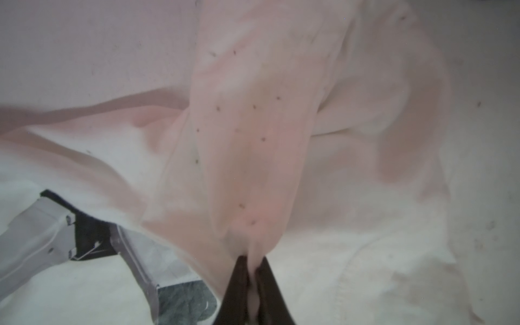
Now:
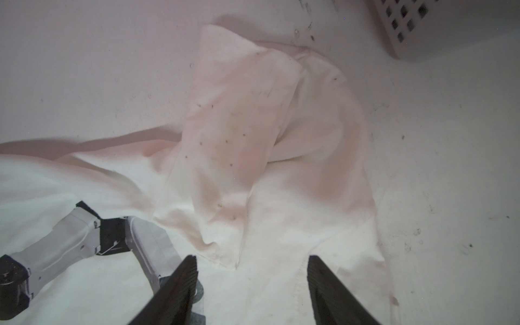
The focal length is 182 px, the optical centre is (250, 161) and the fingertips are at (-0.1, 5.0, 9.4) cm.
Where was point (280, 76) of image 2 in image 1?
[329, 12]
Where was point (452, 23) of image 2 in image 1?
out of view
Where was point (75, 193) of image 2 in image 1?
[34, 181]
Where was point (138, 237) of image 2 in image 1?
[128, 236]
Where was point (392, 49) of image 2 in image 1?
out of view
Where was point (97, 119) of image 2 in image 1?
[67, 78]
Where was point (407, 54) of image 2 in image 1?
out of view
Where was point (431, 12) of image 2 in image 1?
out of view
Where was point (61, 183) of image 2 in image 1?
[13, 169]
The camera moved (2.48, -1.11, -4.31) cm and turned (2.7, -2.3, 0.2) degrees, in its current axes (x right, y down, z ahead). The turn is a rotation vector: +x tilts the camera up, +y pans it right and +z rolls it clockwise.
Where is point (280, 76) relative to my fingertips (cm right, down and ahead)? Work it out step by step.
In image 1: (329, 12)
Lens distortion: small
Without the rotation = (329, 12) rotated by (-2.7, 2.3, -0.2) degrees = (334, 23)
Shift in x = 334 - 280 = 54 px
Pixels from centre = 334 - 250 = 84 px
Depth = (focal length * move right - pixels from centre * move ahead) / shift = (182 * 2.48 - 84 * (-4.31)) / 54 = (451.36 - (-362.04)) / 54 = 813.4 / 54 = 15.1 cm
Right of the camera: about 2.5 cm
Down from the camera: about -6.6 cm
Offset = (right, down, depth) - fingertips = (2.5, -6.6, 15.1) - (-0.1, 5.0, 9.4) = (2.6, -11.6, 5.7) cm
Between the fingers? no
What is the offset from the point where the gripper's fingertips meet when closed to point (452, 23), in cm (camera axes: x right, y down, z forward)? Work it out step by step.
In image 1: out of view, so can't triangulate
Estimated depth: about 10.1 cm
Right of the camera: about 11.3 cm
Down from the camera: about -7.2 cm
Offset = (right, down, depth) - fingertips = (11.3, -7.2, 10.1) - (-0.1, 5.0, 9.4) = (11.4, -12.2, 0.7) cm
Between the fingers? no
